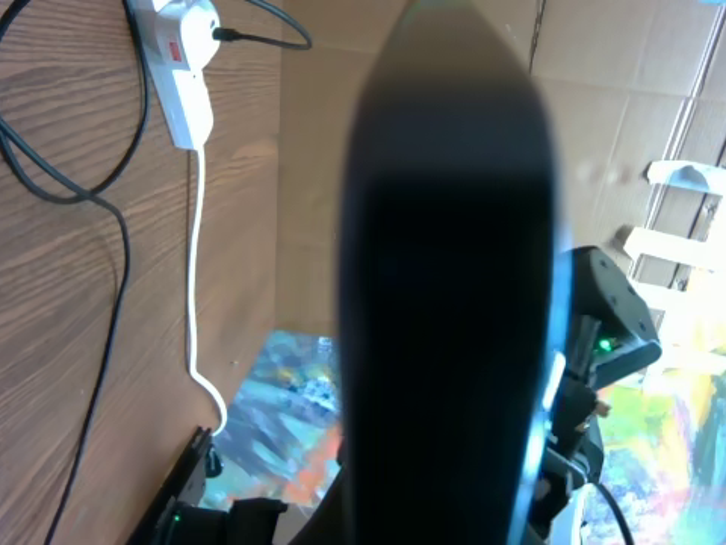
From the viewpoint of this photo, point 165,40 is 43.0 cm away.
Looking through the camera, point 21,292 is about 35.6 cm away.
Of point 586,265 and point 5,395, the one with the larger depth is point 5,395.
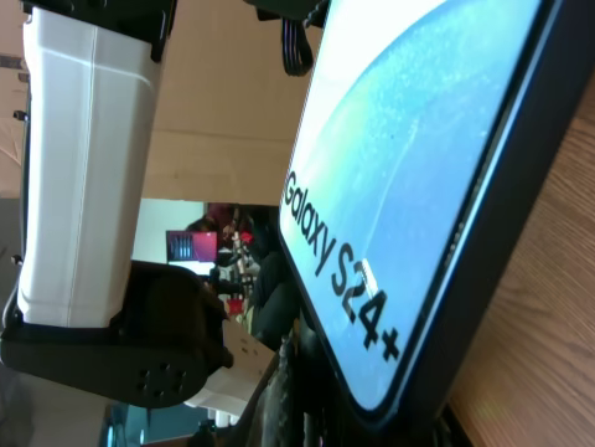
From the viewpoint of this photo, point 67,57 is 18.8 cm away.
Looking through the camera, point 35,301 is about 24.6 cm away.
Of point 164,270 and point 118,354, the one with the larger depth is point 164,270.
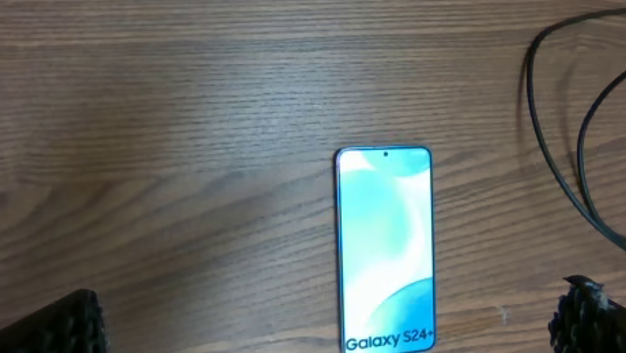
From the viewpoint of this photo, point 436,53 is 34.2 cm away.
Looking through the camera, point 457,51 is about 34.7 cm away.
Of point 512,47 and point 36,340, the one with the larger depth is point 512,47.
